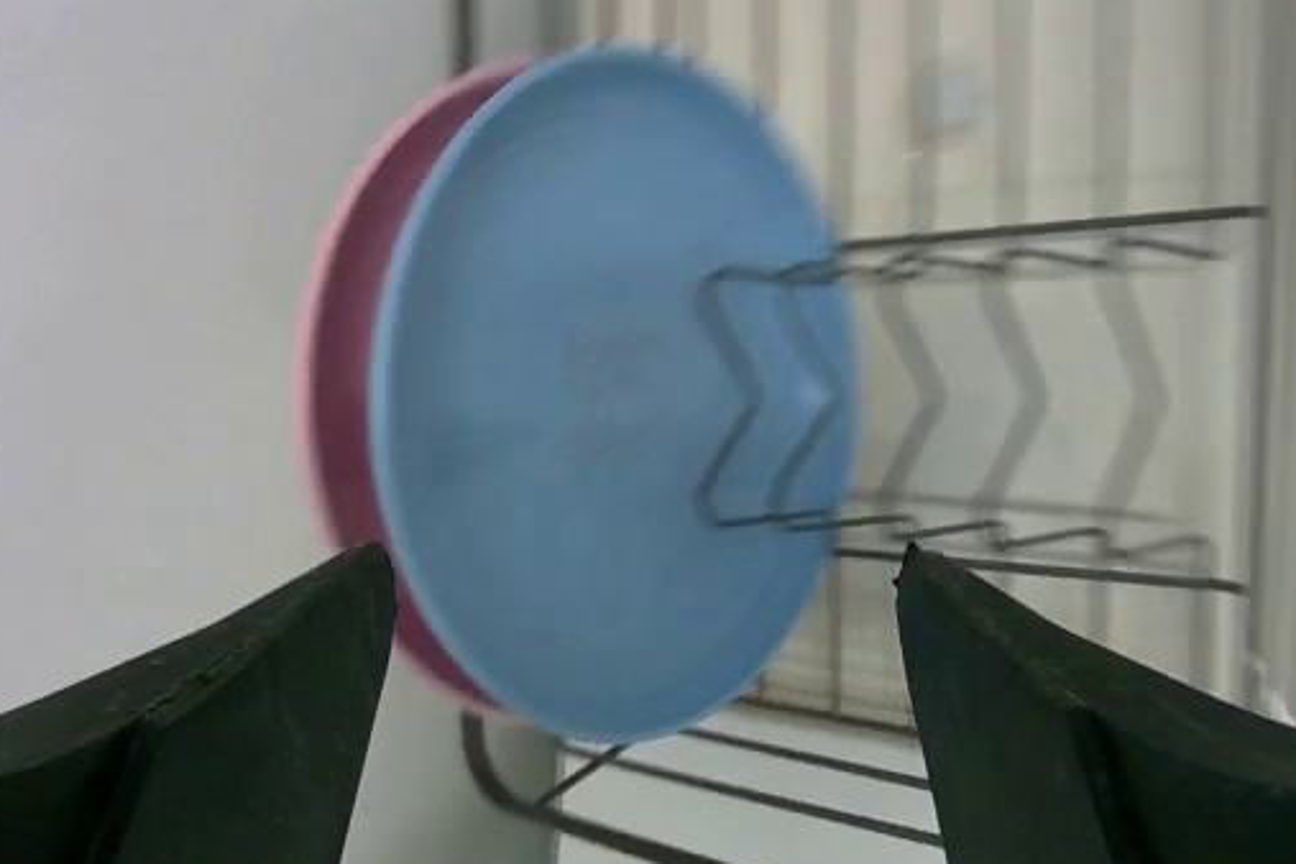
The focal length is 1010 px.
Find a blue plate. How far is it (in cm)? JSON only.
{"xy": [601, 394], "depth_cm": 30.2}
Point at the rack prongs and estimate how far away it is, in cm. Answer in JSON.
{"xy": [1010, 228], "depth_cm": 35.8}
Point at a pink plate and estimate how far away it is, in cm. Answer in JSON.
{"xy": [341, 420], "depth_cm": 23.9}
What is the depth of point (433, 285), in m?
0.25
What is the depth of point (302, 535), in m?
0.46
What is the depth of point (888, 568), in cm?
38.2
